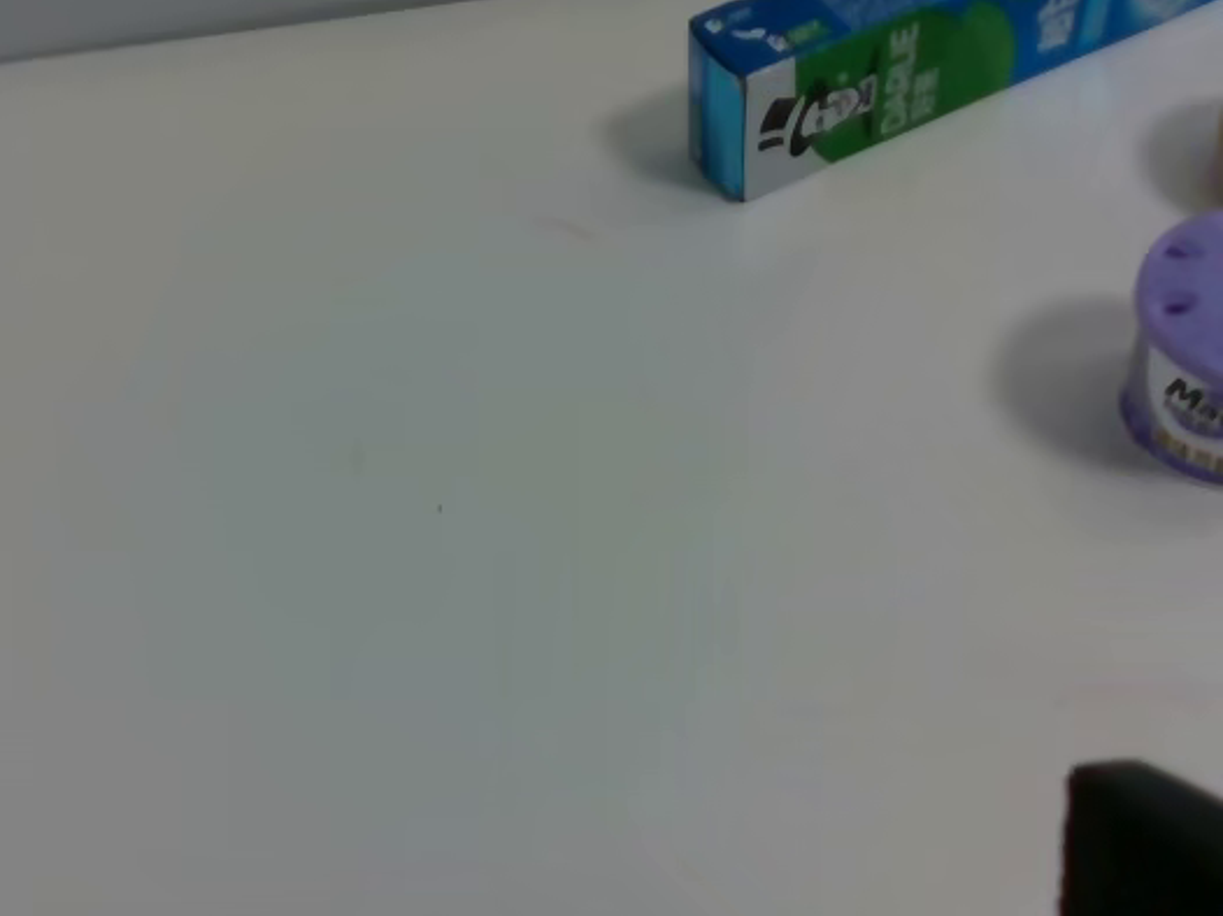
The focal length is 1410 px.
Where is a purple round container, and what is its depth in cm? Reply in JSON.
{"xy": [1182, 352], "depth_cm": 41.4}
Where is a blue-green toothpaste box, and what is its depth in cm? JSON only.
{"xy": [898, 75], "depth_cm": 54.0}
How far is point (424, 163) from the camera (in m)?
0.591
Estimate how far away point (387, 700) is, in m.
0.431
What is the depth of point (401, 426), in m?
0.500
